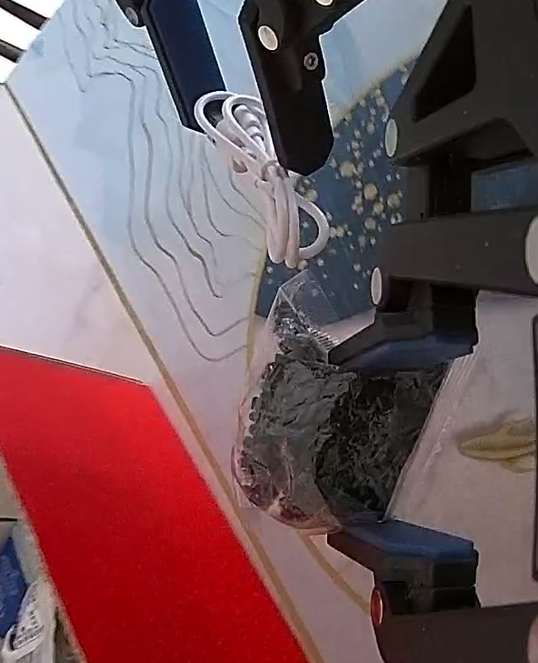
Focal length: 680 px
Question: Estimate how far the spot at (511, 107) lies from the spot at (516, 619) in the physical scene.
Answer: approximately 55 millimetres

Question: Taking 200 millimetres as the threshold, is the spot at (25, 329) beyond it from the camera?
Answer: yes

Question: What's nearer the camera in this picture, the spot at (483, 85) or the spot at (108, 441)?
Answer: the spot at (483, 85)

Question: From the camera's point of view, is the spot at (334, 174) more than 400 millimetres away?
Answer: no

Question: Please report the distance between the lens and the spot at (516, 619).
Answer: approximately 65 millimetres

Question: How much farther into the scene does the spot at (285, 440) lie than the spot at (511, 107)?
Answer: approximately 77 millimetres

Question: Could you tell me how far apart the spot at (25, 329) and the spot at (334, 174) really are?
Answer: approximately 218 millimetres

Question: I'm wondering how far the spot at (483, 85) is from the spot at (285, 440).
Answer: approximately 92 millimetres

